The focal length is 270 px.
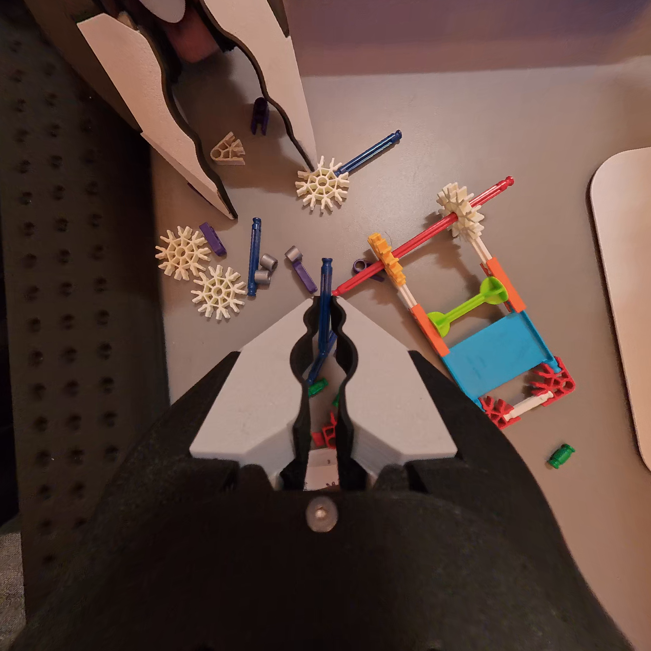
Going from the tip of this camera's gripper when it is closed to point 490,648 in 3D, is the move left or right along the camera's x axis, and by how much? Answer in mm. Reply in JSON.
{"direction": "right", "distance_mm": 21}

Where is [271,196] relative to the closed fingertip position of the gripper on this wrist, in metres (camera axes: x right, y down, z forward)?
(-0.039, -0.078, 0.045)

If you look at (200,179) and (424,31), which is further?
(424,31)

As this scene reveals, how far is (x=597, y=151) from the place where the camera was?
0.190 m

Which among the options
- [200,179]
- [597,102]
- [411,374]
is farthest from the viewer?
[597,102]

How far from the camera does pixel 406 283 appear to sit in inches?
7.54

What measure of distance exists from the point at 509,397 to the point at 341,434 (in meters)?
0.116

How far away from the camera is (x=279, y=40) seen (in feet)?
0.449

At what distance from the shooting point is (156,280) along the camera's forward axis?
0.193 metres

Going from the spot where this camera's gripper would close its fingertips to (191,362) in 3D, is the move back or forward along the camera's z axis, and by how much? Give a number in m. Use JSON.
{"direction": "forward", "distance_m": 0.042}

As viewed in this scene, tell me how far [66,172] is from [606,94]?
0.374m

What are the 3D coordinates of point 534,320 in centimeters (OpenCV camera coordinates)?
(14.3, -0.3, 18.7)

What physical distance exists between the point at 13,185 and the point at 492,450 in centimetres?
30.0

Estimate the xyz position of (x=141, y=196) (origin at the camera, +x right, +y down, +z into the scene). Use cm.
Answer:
(-12.9, -9.0, 19.1)

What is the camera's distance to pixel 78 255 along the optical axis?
0.586 ft

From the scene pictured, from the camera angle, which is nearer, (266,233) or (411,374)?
(411,374)

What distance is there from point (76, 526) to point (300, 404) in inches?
8.11

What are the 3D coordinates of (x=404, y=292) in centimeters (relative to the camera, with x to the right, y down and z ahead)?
(5.2, -2.2, 17.9)

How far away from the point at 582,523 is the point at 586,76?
0.307m

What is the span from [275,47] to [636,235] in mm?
252

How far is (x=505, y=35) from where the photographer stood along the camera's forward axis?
0.196m

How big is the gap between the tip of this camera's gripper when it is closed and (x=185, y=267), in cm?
11.1

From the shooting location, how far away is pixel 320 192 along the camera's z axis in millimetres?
196

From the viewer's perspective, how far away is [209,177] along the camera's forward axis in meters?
0.168

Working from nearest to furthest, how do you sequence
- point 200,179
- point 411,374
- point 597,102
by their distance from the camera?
point 411,374, point 200,179, point 597,102

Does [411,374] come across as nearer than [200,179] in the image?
Yes

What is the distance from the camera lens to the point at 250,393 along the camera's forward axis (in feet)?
0.256
